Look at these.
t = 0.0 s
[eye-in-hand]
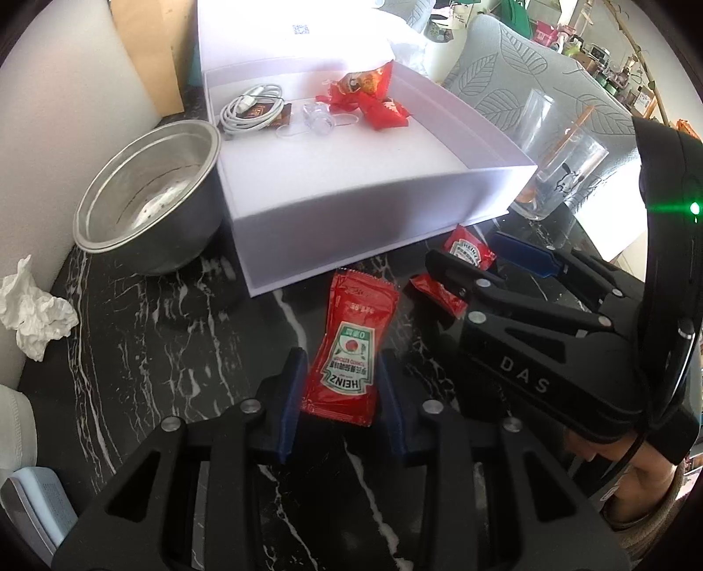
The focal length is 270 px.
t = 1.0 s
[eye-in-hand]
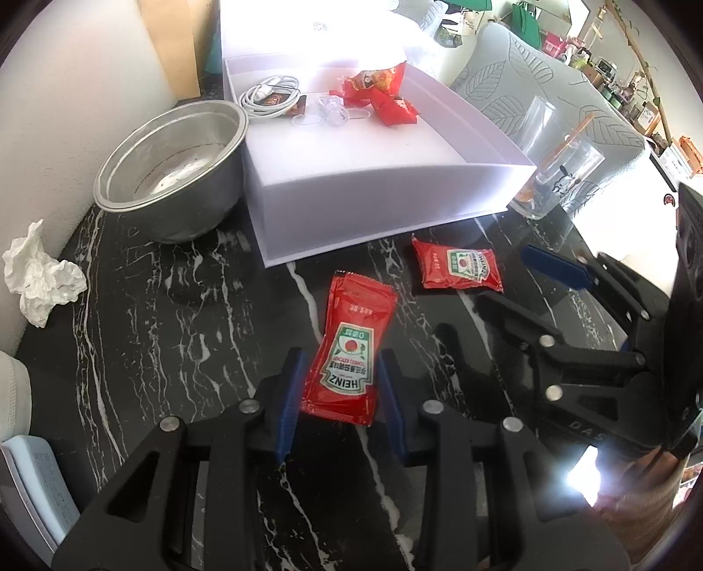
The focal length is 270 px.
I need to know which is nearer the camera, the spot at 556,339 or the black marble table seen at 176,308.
spot at 556,339
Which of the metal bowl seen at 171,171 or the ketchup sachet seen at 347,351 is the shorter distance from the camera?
ketchup sachet
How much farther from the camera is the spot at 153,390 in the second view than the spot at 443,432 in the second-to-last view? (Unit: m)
0.043
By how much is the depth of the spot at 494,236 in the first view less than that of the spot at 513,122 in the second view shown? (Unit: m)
0.219
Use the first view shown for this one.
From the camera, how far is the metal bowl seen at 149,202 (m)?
0.153
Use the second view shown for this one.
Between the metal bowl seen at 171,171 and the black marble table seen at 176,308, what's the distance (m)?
0.109
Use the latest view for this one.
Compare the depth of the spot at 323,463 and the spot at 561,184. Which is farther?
spot at 561,184
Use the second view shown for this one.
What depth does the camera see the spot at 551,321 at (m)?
0.172
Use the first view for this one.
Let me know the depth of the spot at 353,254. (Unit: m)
0.156
